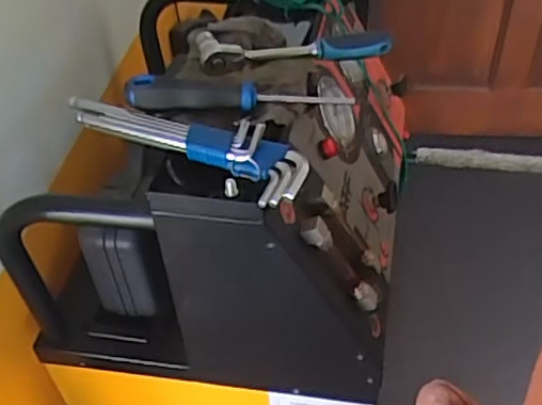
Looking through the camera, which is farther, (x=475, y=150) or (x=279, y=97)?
(x=475, y=150)

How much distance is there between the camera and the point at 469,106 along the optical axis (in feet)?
6.19

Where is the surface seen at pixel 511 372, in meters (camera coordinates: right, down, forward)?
(0.745, 0.526, 1.974)

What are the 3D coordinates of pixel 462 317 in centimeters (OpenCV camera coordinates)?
(62.2, 37.2, 209.2)

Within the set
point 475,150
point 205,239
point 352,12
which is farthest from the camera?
point 475,150

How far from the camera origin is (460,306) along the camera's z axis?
82.90 inches

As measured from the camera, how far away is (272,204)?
0.49 metres

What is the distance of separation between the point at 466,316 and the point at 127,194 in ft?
5.43

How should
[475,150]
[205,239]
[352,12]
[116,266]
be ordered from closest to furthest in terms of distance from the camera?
[205,239]
[116,266]
[352,12]
[475,150]

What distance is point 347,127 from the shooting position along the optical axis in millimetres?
701

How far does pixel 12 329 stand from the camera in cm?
67.8

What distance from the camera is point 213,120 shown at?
0.56 metres

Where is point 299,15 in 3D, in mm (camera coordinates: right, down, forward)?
(30, -195, 707)

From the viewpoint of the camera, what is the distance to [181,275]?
56.8cm

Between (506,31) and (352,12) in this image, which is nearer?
(352,12)

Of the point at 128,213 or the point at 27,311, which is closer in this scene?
the point at 128,213

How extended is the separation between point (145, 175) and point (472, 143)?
1461 millimetres

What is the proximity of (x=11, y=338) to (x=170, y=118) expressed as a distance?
0.30 metres

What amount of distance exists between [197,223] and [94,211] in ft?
0.29

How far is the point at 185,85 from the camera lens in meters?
0.56

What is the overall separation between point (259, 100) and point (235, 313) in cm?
19.0

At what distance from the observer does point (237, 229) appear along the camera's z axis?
0.52 metres

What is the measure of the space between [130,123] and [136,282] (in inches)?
7.61
